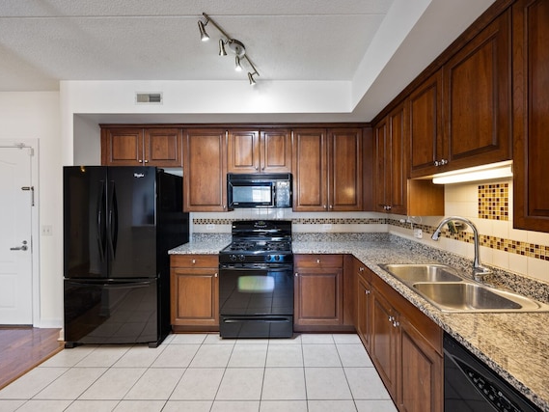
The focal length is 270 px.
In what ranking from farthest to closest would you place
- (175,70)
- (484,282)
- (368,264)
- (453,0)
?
1. (175,70)
2. (368,264)
3. (484,282)
4. (453,0)

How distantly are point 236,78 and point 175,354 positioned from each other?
2690 mm

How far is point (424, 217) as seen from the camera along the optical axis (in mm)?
2547

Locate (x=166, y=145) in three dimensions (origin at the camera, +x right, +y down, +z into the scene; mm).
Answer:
(-1222, -692, 3174)

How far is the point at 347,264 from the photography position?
2.78m

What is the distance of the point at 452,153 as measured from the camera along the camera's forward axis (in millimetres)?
1585

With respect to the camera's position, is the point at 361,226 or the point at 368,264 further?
the point at 361,226

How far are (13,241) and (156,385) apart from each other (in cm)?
247

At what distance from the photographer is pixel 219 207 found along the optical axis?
10.4 feet

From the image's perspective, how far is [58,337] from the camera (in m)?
2.97

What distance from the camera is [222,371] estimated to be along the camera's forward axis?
2272 millimetres

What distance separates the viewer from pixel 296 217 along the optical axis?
342cm

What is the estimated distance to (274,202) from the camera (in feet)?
10.1

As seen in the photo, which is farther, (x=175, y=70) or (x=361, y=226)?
(x=361, y=226)

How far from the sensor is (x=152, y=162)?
10.4ft

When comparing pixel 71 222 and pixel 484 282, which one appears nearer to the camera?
pixel 484 282

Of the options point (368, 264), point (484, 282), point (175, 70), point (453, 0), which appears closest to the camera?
point (453, 0)

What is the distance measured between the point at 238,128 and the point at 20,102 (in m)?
2.45

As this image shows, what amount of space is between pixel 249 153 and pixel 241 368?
6.98 ft

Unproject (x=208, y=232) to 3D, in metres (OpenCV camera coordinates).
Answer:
(-0.81, 0.33, 3.47)

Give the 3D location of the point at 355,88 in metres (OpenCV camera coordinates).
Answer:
(0.78, -1.13, 2.58)

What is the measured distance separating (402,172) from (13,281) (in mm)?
4282

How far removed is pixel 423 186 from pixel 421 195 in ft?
0.25
